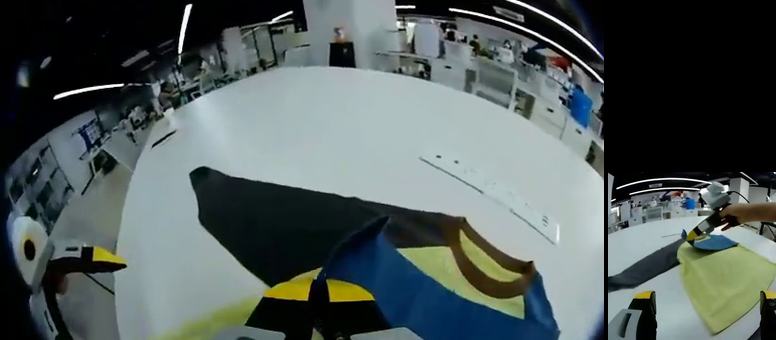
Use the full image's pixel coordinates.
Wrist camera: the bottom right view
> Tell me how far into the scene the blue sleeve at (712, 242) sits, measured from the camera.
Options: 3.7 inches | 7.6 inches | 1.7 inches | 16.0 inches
16.0 inches
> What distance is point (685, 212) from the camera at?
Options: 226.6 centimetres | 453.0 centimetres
226.6 centimetres
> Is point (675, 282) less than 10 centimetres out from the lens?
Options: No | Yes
No
